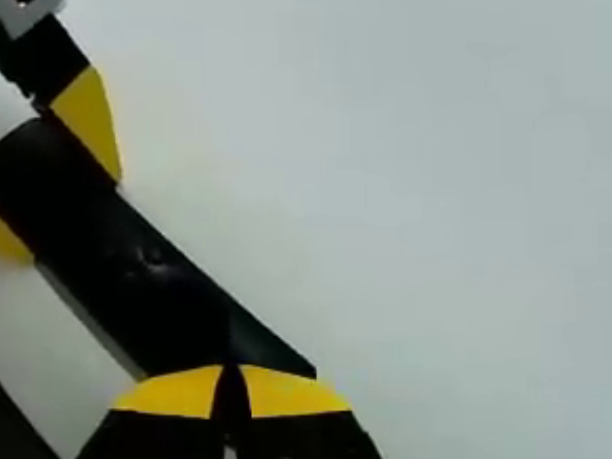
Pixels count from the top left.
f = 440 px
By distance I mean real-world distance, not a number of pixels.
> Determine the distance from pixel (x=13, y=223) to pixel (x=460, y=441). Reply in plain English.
About 18.2 centimeters.
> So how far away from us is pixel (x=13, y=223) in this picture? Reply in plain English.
Close to 13.6 centimeters.
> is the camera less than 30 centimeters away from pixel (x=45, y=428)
Yep.
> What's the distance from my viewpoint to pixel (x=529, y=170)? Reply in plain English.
It's 18.8 centimeters away.
